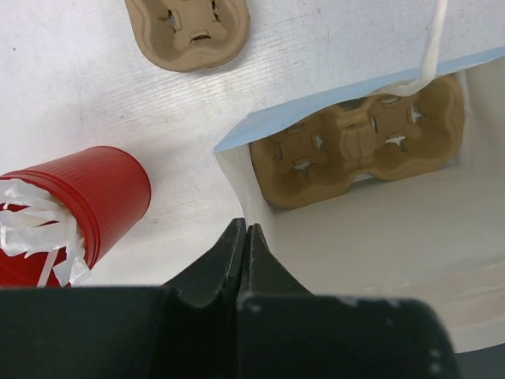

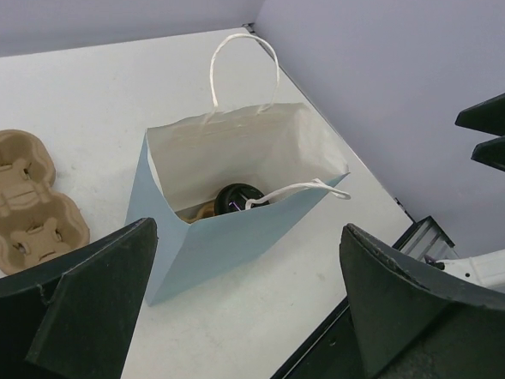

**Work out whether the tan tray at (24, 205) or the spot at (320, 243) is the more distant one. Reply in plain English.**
My answer is the spot at (320, 243).

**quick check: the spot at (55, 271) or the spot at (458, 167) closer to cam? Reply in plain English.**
That would be the spot at (55, 271).

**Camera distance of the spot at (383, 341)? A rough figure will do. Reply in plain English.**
Depth: 10 centimetres.

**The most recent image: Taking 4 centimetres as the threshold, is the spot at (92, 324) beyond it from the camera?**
Yep

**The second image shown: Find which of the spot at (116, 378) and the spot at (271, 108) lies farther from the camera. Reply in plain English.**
It would be the spot at (271, 108).

